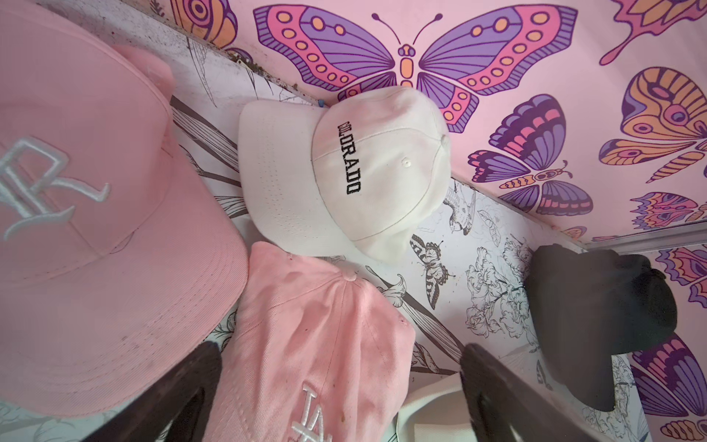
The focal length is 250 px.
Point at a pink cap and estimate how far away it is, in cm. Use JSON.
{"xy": [317, 355], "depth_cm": 19.5}
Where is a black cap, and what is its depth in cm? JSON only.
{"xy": [600, 300], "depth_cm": 34.7}
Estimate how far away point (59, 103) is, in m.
0.13
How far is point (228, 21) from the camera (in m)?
0.27
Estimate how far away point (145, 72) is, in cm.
19.4
